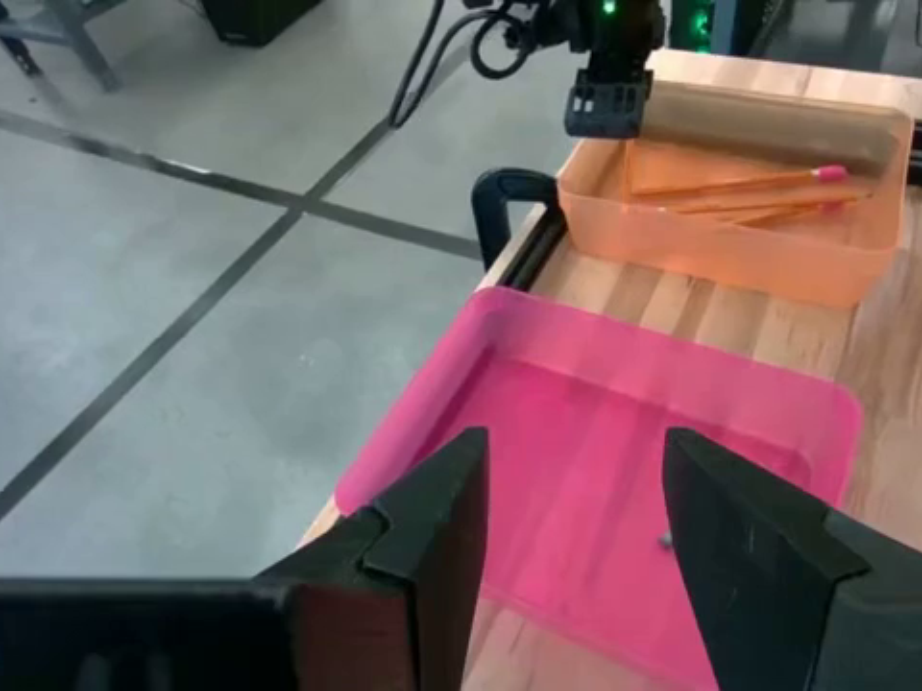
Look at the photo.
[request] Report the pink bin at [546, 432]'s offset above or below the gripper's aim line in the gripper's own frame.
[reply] down: 0.148 metres
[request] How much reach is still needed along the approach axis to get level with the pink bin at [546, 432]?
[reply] 0.296 metres
